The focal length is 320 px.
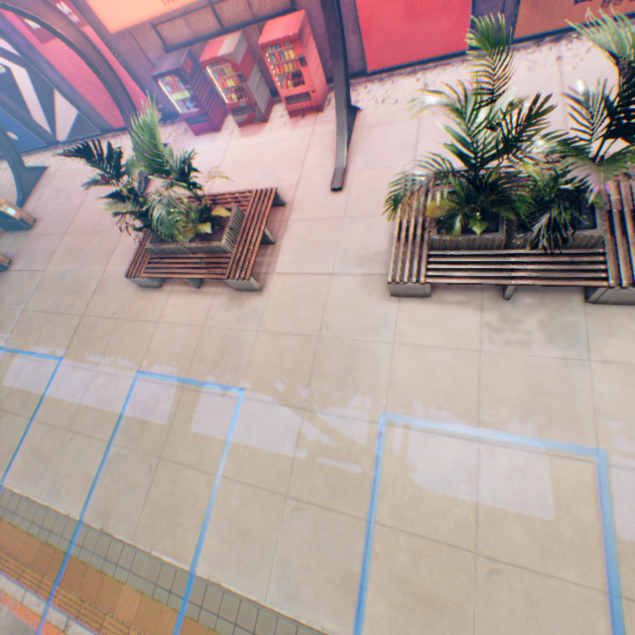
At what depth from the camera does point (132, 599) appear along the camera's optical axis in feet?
19.0

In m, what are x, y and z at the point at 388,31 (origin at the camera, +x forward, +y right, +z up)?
(8.05, 1.80, 7.26)

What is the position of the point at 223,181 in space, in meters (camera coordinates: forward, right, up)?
(9.73, -2.87, 4.18)

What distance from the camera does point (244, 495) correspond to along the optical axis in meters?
5.85

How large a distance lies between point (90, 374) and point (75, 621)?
5044mm

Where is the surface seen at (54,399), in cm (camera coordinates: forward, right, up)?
(843, -699, -217)

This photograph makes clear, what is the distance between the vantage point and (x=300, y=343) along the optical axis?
6695mm

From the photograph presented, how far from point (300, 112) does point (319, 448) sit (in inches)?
371

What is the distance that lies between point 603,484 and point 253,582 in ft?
18.0

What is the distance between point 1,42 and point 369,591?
18.0 metres

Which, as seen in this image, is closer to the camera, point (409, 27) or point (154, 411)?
point (154, 411)

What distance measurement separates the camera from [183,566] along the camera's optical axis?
5.74 meters

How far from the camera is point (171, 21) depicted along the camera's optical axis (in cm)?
888

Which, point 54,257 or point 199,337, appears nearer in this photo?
point 199,337

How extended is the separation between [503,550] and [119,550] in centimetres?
687

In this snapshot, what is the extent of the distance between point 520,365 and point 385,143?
20.4ft

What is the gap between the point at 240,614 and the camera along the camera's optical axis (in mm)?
5156

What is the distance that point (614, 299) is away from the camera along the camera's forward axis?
496 cm

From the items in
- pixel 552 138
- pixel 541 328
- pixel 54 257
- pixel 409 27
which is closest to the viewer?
pixel 552 138

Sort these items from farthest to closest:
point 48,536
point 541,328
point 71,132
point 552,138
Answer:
point 71,132 → point 48,536 → point 541,328 → point 552,138

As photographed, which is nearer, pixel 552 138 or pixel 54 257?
pixel 552 138

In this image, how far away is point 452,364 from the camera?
556 cm

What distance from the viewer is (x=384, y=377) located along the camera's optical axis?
19.2 feet
